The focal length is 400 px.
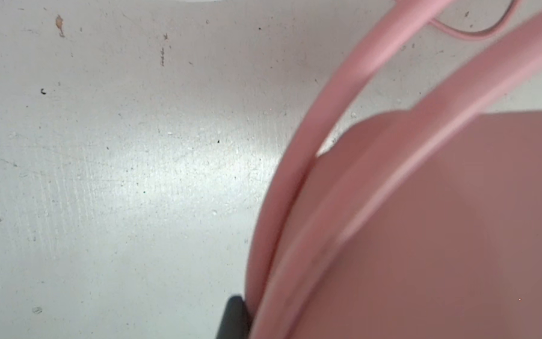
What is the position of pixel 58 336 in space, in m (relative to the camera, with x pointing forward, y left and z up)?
(0.275, 0.137, -0.097)

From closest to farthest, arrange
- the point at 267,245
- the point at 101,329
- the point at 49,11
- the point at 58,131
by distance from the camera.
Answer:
the point at 267,245 → the point at 49,11 → the point at 58,131 → the point at 101,329

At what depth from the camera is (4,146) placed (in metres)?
0.220

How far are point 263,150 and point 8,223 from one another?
157 millimetres

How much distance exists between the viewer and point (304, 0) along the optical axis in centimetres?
24.2

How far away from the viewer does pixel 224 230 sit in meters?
0.285

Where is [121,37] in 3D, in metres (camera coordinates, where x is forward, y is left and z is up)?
(0.217, 0.085, 0.070)

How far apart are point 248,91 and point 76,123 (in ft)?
0.340

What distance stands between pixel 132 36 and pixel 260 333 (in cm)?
18.9

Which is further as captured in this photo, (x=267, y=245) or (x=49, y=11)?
(x=49, y=11)

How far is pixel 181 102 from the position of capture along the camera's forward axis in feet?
0.793

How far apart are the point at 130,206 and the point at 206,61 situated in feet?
0.319

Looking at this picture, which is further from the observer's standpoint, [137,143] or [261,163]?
[261,163]

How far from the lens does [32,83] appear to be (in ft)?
0.695

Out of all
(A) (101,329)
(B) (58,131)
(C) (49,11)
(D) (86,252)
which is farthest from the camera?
(A) (101,329)

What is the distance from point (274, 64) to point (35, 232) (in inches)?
6.78

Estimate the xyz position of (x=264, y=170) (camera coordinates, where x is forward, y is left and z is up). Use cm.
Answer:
(27.7, 0.5, 0.2)

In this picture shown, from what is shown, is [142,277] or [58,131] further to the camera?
[142,277]

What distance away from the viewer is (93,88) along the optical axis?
22.3cm

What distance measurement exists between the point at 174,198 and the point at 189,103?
0.059m

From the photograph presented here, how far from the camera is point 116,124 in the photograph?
234mm

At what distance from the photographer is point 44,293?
10.25 inches

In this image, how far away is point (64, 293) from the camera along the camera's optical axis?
265mm
